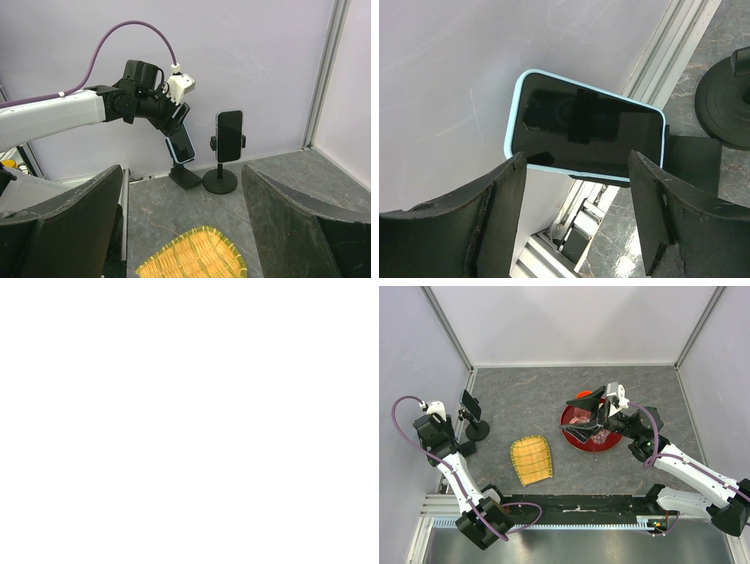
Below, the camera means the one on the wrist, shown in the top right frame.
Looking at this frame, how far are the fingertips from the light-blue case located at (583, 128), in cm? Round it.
around 7 centimetres
